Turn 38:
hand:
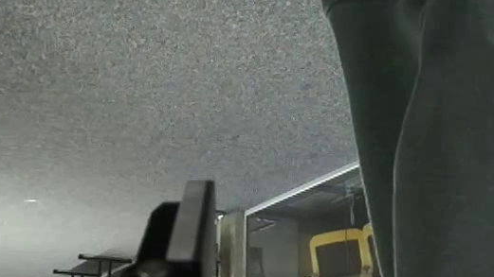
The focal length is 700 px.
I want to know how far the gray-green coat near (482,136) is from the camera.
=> 29.7 centimetres
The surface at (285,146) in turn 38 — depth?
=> 379.2 centimetres
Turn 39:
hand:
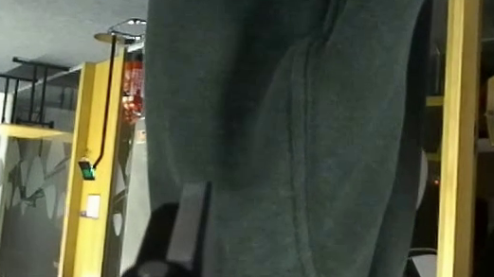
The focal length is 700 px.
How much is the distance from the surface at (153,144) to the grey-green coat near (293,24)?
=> 5.9 centimetres
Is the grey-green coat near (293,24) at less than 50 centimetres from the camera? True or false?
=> true
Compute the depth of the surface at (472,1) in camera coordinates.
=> 309.7 centimetres
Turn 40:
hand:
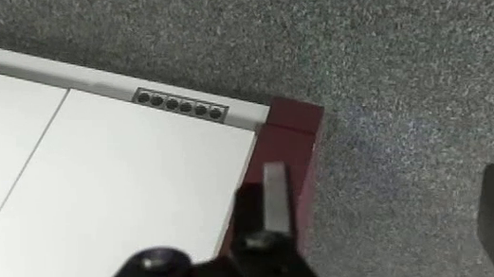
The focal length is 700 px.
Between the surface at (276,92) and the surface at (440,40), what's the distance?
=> 54.2 centimetres
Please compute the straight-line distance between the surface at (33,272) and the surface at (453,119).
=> 120.3 centimetres
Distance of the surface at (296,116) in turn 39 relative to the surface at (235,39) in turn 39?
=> 3.1 centimetres
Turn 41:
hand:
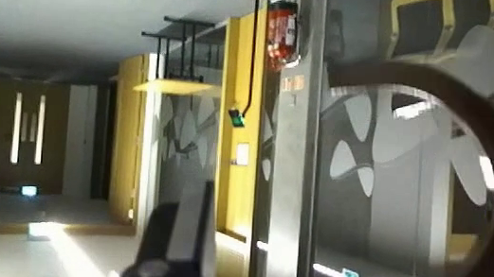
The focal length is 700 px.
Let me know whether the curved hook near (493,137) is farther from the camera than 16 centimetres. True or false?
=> true
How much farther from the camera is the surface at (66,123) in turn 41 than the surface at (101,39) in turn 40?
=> 619.1 centimetres
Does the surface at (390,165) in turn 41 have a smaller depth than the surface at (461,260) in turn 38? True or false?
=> false
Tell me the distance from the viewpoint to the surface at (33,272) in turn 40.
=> 179.6 centimetres
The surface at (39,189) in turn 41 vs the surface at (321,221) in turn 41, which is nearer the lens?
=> the surface at (321,221) in turn 41
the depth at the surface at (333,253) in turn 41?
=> 552.9 centimetres
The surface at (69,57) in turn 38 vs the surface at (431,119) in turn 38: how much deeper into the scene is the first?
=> 253.2 centimetres
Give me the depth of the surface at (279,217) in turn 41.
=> 605.9 centimetres
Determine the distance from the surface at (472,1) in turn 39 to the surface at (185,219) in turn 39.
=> 320.8 centimetres
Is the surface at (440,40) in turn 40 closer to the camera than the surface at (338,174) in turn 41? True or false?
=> true
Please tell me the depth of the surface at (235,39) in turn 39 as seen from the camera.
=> 20.9 centimetres
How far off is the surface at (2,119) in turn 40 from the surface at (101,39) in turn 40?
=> 37.5 centimetres
